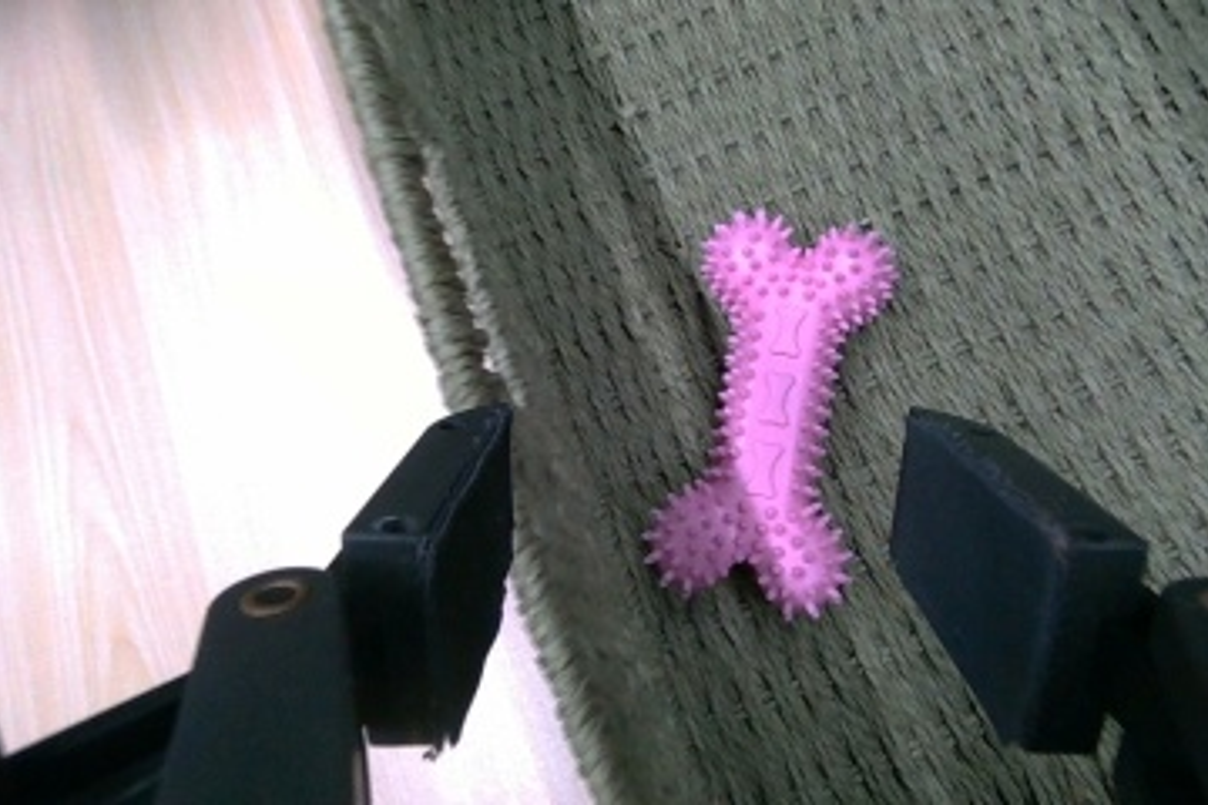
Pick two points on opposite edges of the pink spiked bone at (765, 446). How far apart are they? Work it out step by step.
Actual span ~ 9.3 cm
Edge pixels: (745, 563), (799, 249)
Apparent span = sqrt((799 - 745)**2 + (563 - 249)**2) = 319 px
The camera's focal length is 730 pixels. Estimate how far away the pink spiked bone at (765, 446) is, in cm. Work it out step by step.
Depth = focal length * actual span / apparent span = 730 * 9.3 / 319 = 21.3 cm
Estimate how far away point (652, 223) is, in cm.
25.3
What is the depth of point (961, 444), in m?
0.089
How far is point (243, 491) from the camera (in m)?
0.262
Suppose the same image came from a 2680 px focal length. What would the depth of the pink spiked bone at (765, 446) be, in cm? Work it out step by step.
Depth = focal length * actual span / apparent span = 2680 * 9.3 / 319 = 78.1 cm
